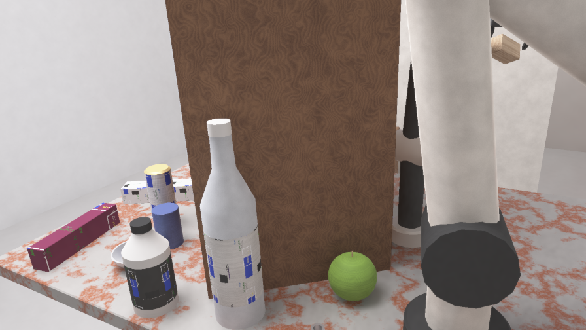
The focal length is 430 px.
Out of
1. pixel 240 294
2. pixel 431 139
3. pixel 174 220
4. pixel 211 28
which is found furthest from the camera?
pixel 174 220

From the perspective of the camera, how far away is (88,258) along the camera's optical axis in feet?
2.67

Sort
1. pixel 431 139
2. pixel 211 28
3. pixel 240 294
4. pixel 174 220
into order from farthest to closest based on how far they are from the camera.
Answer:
pixel 174 220, pixel 240 294, pixel 211 28, pixel 431 139

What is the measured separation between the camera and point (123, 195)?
3.375 ft

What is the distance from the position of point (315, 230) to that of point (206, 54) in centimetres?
31.5

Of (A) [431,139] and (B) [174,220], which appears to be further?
(B) [174,220]

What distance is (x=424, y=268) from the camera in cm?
48.6

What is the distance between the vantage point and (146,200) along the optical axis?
1.03 m

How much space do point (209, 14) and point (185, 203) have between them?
1.901 feet

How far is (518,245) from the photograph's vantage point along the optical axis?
0.79 metres

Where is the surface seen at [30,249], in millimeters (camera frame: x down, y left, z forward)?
(154, 476, 771)

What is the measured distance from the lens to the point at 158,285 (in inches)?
25.04

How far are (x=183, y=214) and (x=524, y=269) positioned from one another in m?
0.69

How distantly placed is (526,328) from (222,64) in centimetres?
55.3

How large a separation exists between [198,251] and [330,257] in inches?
10.66

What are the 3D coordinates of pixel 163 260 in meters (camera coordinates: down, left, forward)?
(0.143, 0.193, 0.634)

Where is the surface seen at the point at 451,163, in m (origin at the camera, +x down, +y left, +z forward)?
(-0.002, -0.169, 0.453)

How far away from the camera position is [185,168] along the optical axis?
124.7 centimetres

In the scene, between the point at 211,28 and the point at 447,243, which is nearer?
the point at 447,243

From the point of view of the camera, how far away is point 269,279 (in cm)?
69.4

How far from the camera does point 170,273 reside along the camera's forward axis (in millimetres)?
652

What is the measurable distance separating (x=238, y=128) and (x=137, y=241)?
223 mm
